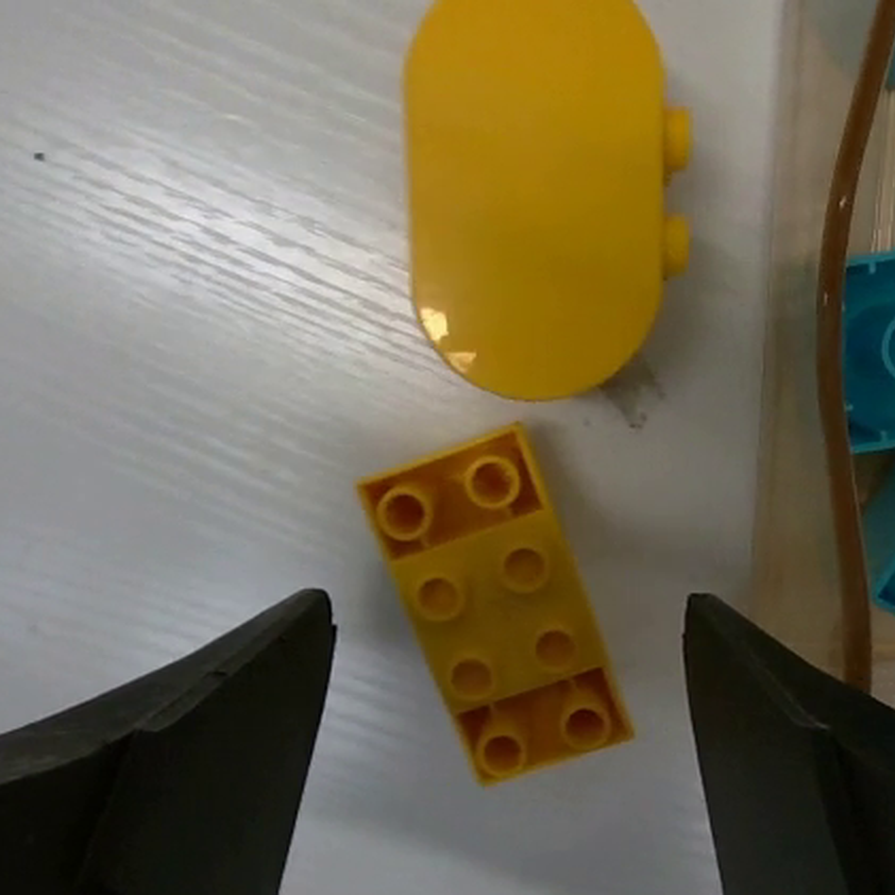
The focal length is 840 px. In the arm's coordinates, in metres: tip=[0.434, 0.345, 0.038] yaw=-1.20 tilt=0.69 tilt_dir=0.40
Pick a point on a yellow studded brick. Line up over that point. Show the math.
Yellow studded brick: pixel (494, 609)
Where the gripper would land: (505, 609)
Offset right in the picture ≈ -0.002 m
Offset up in the picture ≈ 0.000 m
Picture right, in the arm's axes = (cos(yaw), sin(yaw)) = (cos(-1.20), sin(-1.20)) = (0.362, -0.932)
Picture up, in the arm's axes = (-sin(yaw), cos(yaw)) = (0.932, 0.362)
Move = offset right × picture right + offset up × picture up = -0.002 × (0.362, -0.932) + 0.000 × (0.932, 0.362) = (-0.001, 0.002) m
Goal = tip + move = (0.434, 0.345) + (-0.001, 0.002) = (0.433, 0.347) m
Distance to move = √((-0.001)² + 0.002²) = 0.002 m
Lined up already (within 0.02 m)? 0.002 < 0.02, so yes
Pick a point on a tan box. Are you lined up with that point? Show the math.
Tan box: pixel (802, 447)
Where the gripper would land: (505, 609)
Offset right in the picture ≈ 0.057 m
Offset up in the picture ≈ 0.027 m
Picture right, in the arm's axes = (cos(yaw), sin(yaw)) = (cos(-1.20), sin(-1.20)) = (0.362, -0.932)
Picture up, in the arm's axes = (-sin(yaw), cos(yaw)) = (0.932, 0.362)
Move = offset right × picture right + offset up × picture up = 0.057 × (0.362, -0.932) + 0.027 × (0.932, 0.362) = (0.046, -0.043) m
Goal = tip + move = (0.434, 0.345) + (0.046, -0.043) = (0.480, 0.302) m
Distance to move = √(0.046² + (-0.043)²) = 0.063 m
Lined up (within 0.02 m)? 0.063 ≥ 0.02, so no
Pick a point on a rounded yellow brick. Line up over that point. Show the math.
Rounded yellow brick: pixel (536, 194)
Where the gripper would land: (505, 609)
Offset right in the picture ≈ 0.006 m
Offset up in the picture ≈ 0.068 m
Picture right, in the arm's axes = (cos(yaw), sin(yaw)) = (cos(-1.20), sin(-1.20)) = (0.362, -0.932)
Picture up, in the arm's axes = (-sin(yaw), cos(yaw)) = (0.932, 0.362)
Move = offset right × picture right + offset up × picture up = 0.006 × (0.362, -0.932) + 0.068 × (0.932, 0.362) = (0.066, 0.019) m
Goal = tip + move = (0.434, 0.345) + (0.066, 0.019) = (0.500, 0.364) m
Distance to move = √(0.066² + 0.019²) = 0.069 m
Lined up already (within 0.02 m)? 0.069 ≥ 0.02, so no
